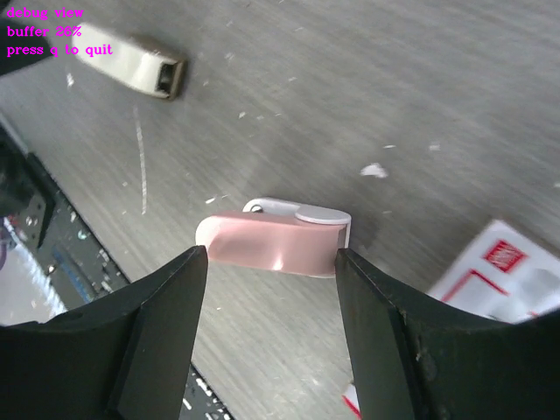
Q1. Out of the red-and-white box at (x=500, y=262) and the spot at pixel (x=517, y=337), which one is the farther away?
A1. The red-and-white box at (x=500, y=262)

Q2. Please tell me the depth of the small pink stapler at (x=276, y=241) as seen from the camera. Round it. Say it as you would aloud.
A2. Fifteen centimetres

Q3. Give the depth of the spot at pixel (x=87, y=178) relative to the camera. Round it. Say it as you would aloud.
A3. Thirty centimetres

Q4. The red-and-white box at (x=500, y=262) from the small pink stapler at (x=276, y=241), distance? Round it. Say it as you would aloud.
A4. Eight centimetres

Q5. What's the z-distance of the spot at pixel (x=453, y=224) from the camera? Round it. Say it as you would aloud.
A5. Fourteen centimetres

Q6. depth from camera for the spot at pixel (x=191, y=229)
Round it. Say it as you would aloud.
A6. Twenty-three centimetres

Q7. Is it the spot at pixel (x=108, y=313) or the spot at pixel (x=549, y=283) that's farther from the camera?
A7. The spot at pixel (x=549, y=283)

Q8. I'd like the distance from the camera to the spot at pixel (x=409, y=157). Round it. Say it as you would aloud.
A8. Fifteen centimetres

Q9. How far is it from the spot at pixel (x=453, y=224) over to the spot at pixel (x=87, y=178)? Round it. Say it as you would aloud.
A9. Twenty-nine centimetres

